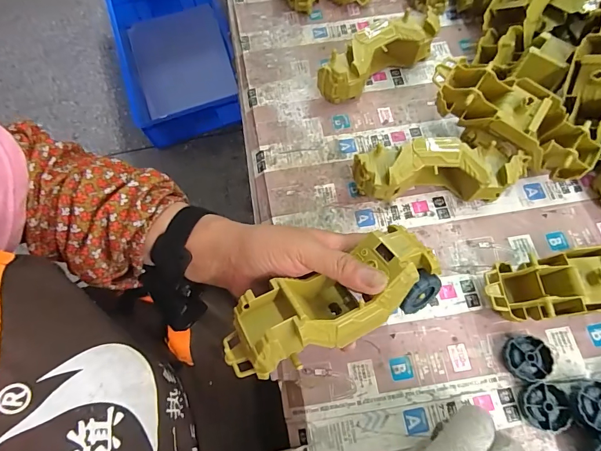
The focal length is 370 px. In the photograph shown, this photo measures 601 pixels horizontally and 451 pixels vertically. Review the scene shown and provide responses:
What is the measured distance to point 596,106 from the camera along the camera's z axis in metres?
0.407

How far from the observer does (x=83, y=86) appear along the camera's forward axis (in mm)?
1503

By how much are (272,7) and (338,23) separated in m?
0.102

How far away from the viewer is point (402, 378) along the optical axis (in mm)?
346

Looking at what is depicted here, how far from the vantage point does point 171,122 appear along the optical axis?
1.238 m

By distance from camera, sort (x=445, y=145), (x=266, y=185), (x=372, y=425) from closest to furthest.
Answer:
(x=372, y=425) → (x=445, y=145) → (x=266, y=185)

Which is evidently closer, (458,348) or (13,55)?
(458,348)

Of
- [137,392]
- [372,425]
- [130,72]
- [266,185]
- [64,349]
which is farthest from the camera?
[130,72]

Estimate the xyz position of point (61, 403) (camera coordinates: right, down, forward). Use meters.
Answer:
(-0.140, 0.104, 0.219)

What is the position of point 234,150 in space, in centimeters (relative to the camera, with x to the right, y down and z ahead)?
(-23.1, -26.2, 130.4)

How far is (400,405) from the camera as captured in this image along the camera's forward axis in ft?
1.106

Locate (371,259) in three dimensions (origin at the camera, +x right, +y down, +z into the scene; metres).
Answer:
(0.055, 0.027, 0.292)

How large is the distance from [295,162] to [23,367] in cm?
31.7

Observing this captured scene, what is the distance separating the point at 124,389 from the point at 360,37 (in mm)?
428

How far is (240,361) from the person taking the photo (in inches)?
10.71

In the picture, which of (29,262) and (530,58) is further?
(530,58)

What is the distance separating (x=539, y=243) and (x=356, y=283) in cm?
24.0

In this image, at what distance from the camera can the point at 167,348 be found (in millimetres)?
380

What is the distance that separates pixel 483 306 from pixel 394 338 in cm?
9.4

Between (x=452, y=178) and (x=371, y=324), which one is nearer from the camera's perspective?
(x=371, y=324)

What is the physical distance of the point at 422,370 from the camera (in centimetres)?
34.7

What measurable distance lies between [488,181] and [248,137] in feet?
0.923

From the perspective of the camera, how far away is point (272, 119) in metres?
0.467
